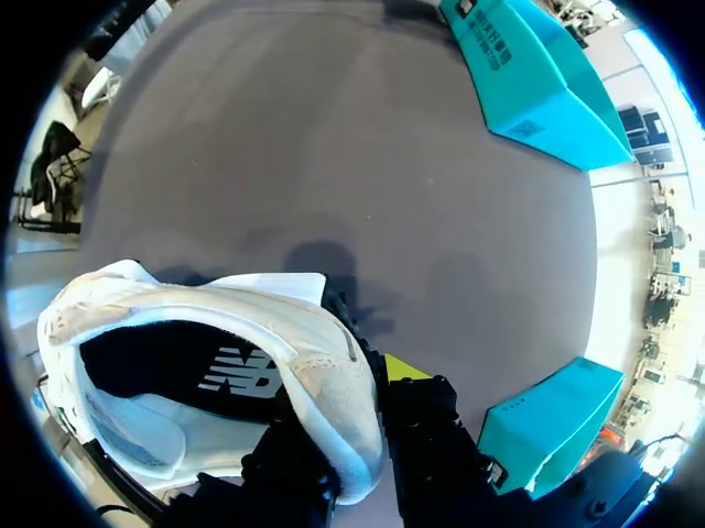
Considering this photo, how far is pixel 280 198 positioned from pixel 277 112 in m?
0.103

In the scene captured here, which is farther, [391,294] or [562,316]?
[562,316]

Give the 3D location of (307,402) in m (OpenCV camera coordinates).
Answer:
(-0.020, 0.044, 0.066)

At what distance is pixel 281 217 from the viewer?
0.207 metres

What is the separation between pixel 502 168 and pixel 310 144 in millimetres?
241

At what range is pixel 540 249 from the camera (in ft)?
0.888

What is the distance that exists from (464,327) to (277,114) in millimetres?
322

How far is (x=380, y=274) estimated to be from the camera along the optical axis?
0.750 ft

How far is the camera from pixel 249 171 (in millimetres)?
196

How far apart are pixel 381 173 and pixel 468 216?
0.359 ft

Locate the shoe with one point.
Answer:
(220,351)

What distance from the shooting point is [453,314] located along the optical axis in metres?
0.248

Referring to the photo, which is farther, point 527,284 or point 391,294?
point 527,284

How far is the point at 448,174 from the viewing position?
23.4 cm

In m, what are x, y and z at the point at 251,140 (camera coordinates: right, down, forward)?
(-0.121, -0.136, 0.193)

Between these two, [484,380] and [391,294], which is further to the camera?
[484,380]

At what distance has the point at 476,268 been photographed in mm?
250

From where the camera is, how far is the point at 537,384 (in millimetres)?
299
